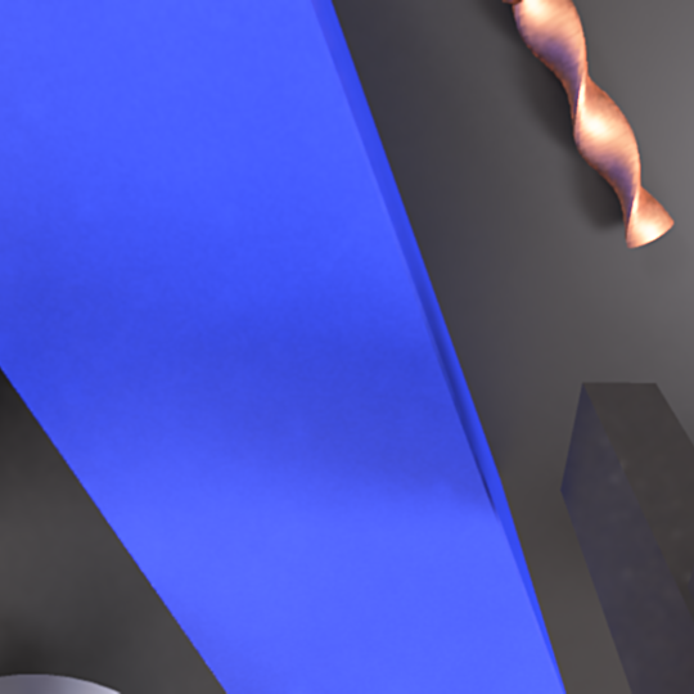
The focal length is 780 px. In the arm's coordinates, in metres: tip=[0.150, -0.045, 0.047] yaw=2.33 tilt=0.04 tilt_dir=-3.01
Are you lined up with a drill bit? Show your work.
Drill bit: at (591, 112)
Spot straight below the gripper: (288, 269)
Offset right in the picture ≈ 0.059 m
Offset up in the picture ≈ 0.035 m
Picture right, in the arm's axes = (cos(yaw), sin(yaw)) = (cos(2.33), sin(2.33)) = (-0.688, 0.725)
Picture up, in the arm's axes = (-sin(yaw), cos(yaw)) = (-0.725, -0.688)
Move = offset right × picture right + offset up × picture up = 0.059 × (-0.688, 0.725) + 0.035 × (-0.725, -0.688) = (-0.066, 0.019) m
Target = tip + move = (0.150, -0.045) + (-0.066, 0.019) = (0.084, -0.026) m
Length of the move = √((-0.066)² + 0.019²) = 0.069 m
Lined up (within 0.02 m)? 0.069 ≥ 0.02, so no
